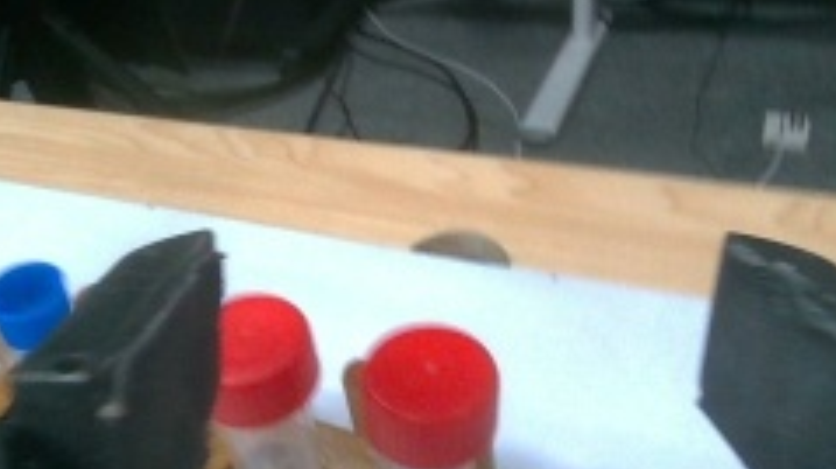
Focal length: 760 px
Q: How wide should I open the fingers to get around the red screw cap @ (x=431, y=379) (mm)?
A: 19 mm
Q: The red screw cap @ (x=431, y=379) is how far from the camera (mm)?
A: 113 mm
